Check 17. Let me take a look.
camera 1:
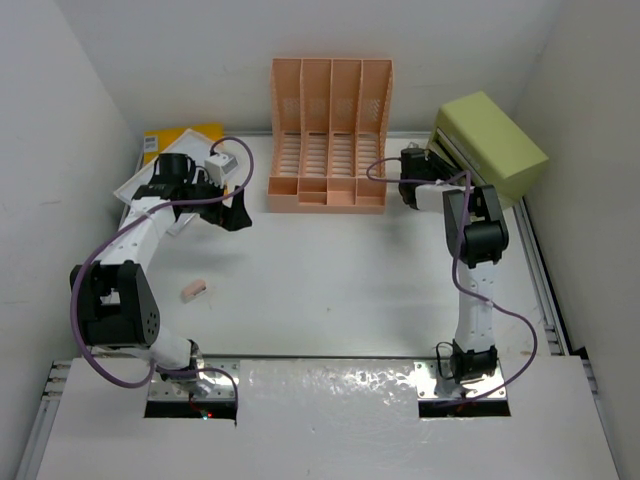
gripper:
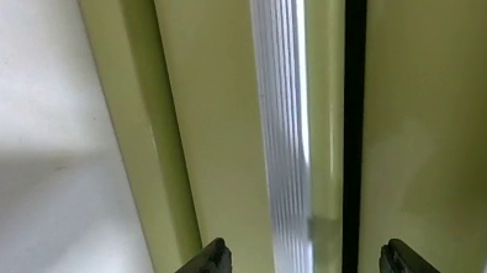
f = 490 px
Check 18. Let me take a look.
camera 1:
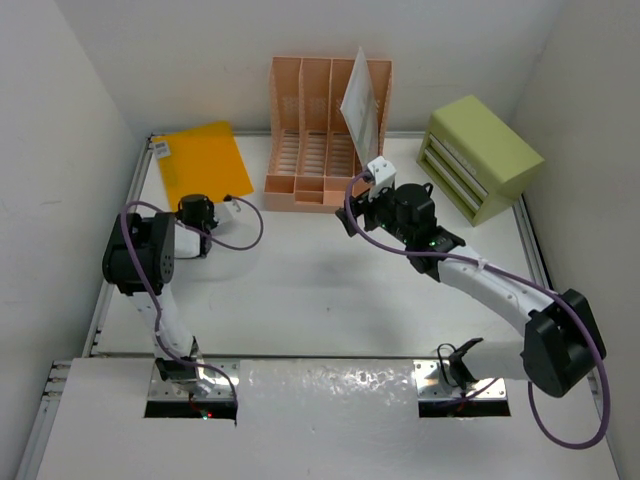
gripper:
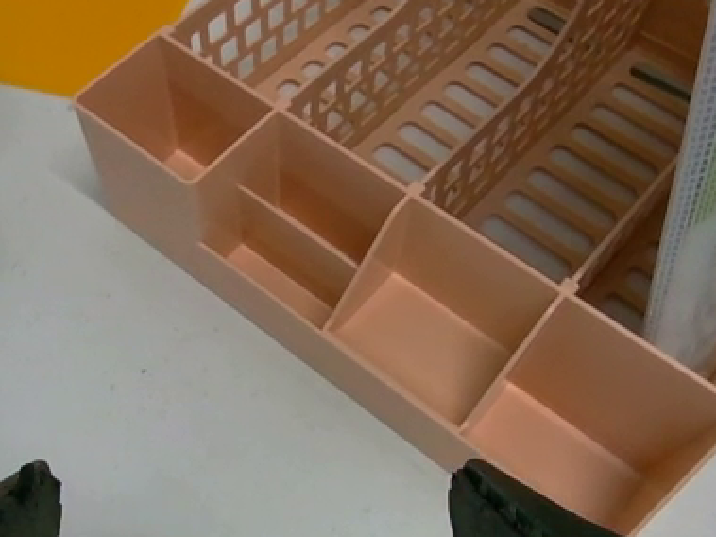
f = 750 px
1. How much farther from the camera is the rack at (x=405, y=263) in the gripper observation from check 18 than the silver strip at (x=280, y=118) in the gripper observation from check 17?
25 cm.
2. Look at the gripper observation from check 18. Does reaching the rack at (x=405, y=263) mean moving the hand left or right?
Right.
